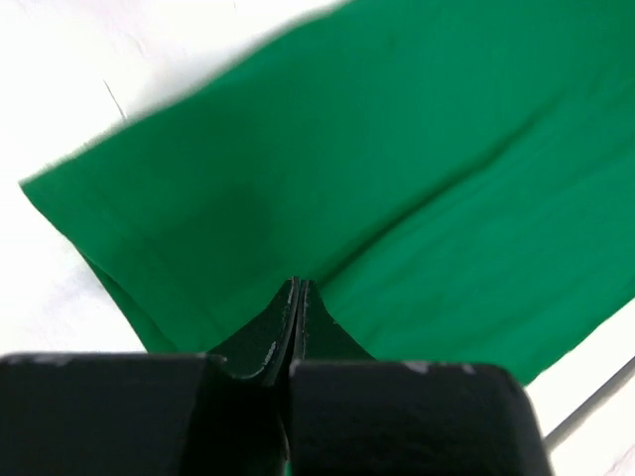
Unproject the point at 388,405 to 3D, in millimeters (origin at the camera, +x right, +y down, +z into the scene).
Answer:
(6, 13, 31)

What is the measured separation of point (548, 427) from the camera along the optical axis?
0.326 metres

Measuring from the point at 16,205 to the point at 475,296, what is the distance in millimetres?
250

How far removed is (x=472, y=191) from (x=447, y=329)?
90 millimetres

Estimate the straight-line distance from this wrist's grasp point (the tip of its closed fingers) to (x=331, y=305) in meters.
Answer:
0.068

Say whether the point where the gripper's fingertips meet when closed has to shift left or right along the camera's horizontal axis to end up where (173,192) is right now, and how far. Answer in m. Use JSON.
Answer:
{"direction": "left", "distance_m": 0.056}

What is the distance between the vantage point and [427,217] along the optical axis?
0.221 meters

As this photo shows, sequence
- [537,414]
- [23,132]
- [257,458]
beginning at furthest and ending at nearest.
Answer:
[537,414] → [23,132] → [257,458]

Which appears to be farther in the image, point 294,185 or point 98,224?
point 294,185

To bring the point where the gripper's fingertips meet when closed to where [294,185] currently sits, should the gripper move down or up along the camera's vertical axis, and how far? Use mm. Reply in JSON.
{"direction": "up", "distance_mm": 44}

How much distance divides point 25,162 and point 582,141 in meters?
0.312

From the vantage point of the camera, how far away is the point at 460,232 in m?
0.234

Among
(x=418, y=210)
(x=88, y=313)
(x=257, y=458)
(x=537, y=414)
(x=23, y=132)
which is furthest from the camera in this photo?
(x=537, y=414)

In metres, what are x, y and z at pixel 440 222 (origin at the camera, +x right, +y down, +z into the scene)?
(0.072, -0.010, 0.225)

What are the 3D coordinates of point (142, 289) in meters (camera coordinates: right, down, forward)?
(-0.078, 0.022, 0.174)

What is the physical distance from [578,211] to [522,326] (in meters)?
0.091

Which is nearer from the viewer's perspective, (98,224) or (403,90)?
(98,224)

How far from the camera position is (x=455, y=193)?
0.733ft

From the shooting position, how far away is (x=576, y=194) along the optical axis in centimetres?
26.6

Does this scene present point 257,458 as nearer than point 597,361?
Yes

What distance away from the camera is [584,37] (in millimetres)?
233

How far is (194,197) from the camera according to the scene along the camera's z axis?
0.561ft

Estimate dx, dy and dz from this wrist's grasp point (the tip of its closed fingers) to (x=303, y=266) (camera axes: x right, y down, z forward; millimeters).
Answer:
(-1, -4, 51)

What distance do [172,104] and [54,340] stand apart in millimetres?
115

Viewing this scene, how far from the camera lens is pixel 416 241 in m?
0.222

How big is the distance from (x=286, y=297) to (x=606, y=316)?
320mm

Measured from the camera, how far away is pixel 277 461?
74 millimetres
